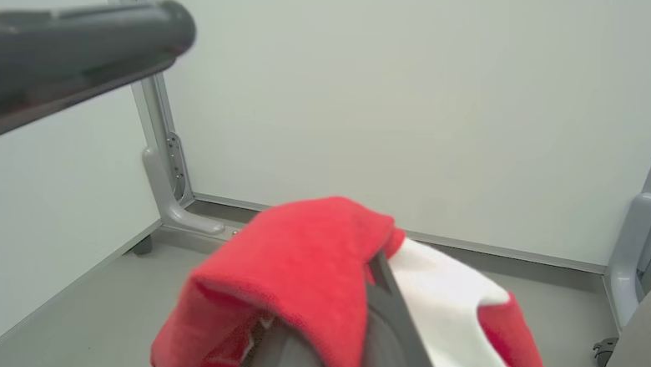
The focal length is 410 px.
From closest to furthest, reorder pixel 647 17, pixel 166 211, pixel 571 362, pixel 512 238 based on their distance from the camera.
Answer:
pixel 647 17, pixel 571 362, pixel 512 238, pixel 166 211

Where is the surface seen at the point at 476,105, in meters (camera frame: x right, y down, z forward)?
(0.259, -0.133, 0.702)

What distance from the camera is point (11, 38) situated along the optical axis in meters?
0.068

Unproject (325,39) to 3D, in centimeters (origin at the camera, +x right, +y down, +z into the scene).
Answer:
(-0.1, -26.0, 75.0)

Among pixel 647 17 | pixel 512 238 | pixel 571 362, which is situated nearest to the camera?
pixel 647 17

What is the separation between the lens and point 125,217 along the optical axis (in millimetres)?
837

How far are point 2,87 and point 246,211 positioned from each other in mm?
995

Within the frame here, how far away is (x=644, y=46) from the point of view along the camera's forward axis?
1.910 feet

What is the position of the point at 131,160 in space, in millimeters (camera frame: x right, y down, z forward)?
(-395, -46, 833)

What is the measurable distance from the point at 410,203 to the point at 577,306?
0.365 m

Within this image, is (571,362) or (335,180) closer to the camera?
(571,362)

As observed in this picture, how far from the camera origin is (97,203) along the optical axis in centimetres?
77.2

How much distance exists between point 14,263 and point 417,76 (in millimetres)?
734

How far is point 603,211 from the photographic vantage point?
699 mm

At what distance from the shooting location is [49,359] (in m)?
0.706

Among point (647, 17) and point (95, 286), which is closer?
point (647, 17)

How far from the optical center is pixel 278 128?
86.8 centimetres

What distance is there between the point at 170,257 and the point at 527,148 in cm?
78.4

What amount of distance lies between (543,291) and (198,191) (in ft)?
2.672

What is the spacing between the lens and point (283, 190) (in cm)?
93.6

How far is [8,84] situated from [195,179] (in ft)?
3.244

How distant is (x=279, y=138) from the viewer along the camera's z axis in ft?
2.881

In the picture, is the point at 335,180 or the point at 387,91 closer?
the point at 387,91
